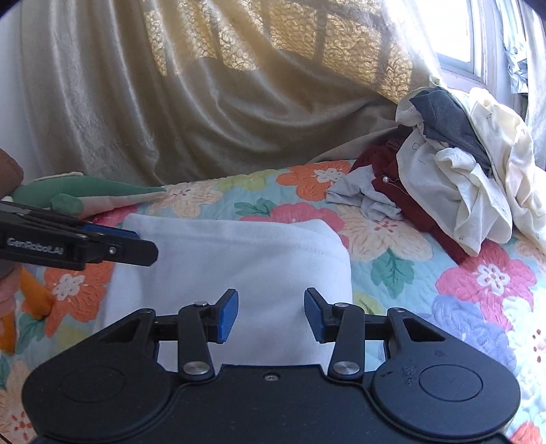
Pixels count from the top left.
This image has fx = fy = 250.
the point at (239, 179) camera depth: 0.49 meters
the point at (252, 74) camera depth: 0.53 meters
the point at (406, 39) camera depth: 0.35 meters
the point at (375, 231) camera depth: 0.34 meters
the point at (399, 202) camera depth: 0.36 meters
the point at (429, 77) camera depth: 0.35 meters
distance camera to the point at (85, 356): 0.05 meters
